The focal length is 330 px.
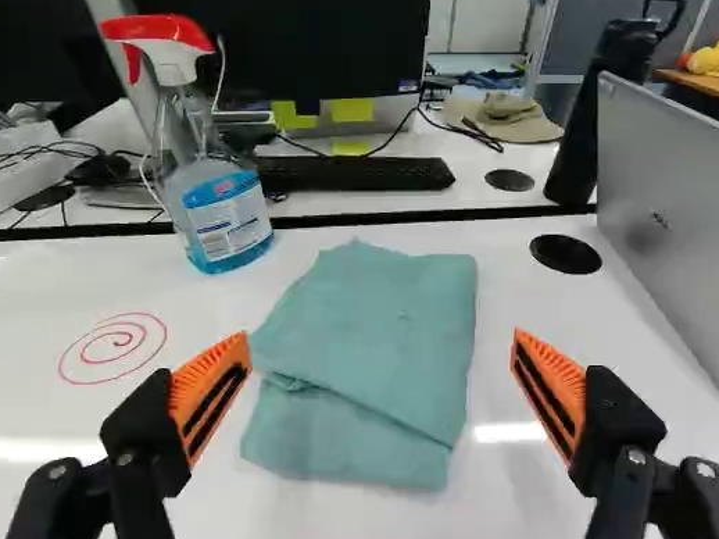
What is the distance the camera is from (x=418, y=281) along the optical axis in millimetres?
373

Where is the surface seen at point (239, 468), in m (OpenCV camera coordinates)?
(-0.085, 0.142, 0.241)

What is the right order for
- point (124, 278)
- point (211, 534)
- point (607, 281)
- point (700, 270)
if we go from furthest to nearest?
point (124, 278) > point (607, 281) > point (700, 270) > point (211, 534)

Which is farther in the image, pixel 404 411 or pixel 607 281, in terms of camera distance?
pixel 607 281

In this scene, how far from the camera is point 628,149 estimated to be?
33.0cm

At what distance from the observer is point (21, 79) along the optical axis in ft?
1.557

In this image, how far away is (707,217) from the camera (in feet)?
0.768

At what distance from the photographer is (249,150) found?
27.09 inches

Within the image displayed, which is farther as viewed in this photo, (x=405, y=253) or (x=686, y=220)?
(x=405, y=253)

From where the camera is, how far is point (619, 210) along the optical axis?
0.388m

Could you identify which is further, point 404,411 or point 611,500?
point 404,411

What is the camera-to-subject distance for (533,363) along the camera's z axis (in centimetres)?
15.0

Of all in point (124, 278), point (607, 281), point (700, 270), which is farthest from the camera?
point (124, 278)

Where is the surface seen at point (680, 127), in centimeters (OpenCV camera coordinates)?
(24.8, -11.0, 23.8)

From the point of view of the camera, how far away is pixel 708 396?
10.40 inches

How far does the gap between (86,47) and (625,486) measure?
2.209 ft

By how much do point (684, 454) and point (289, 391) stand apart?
0.307m

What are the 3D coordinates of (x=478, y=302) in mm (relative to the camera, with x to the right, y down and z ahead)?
(133, 36, 365)

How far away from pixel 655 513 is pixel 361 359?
211 millimetres

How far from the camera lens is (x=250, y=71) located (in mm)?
502

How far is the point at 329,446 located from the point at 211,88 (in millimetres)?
535

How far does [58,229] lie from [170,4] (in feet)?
1.171

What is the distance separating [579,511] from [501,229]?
35.2 cm
